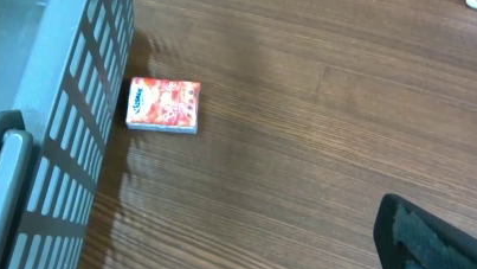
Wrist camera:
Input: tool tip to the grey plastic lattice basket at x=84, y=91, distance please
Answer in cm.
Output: 16.4
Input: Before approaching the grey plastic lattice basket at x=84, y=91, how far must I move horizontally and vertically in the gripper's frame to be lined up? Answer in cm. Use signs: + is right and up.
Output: -6.3, -4.2
